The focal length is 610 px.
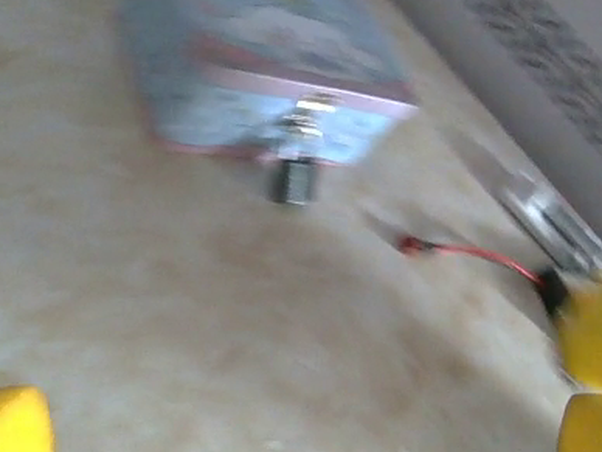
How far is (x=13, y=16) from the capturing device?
0.357 m

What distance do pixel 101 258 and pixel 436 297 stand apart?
9.35 inches

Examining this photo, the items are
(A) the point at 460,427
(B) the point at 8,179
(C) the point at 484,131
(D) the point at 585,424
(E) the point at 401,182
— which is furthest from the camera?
(C) the point at 484,131

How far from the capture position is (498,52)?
72.6cm

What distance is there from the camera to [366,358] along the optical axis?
36.3cm

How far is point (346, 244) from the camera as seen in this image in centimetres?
41.1

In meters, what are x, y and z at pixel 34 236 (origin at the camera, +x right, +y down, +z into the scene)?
(-0.125, 0.005, 0.287)

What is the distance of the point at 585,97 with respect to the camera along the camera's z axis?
681 mm

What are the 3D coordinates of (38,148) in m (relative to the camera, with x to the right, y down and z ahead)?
(-0.137, -0.040, 0.315)

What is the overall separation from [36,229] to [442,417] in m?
0.253

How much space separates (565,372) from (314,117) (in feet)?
0.756

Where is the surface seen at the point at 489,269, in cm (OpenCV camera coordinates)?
(15.2, 3.5, 49.3)

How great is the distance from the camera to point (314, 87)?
359 millimetres

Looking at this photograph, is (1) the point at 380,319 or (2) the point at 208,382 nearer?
(2) the point at 208,382

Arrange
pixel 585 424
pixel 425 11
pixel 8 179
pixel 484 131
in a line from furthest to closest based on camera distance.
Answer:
pixel 425 11, pixel 484 131, pixel 8 179, pixel 585 424

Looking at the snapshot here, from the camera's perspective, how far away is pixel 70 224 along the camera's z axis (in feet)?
0.989

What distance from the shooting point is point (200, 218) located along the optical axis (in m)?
0.351

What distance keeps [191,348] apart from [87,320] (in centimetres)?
5.2

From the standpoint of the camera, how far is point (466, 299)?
452mm

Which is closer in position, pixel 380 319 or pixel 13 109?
pixel 13 109

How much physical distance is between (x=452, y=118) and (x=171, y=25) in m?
0.357

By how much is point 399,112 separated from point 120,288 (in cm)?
22.3

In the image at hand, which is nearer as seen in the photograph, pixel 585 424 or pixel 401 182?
pixel 585 424
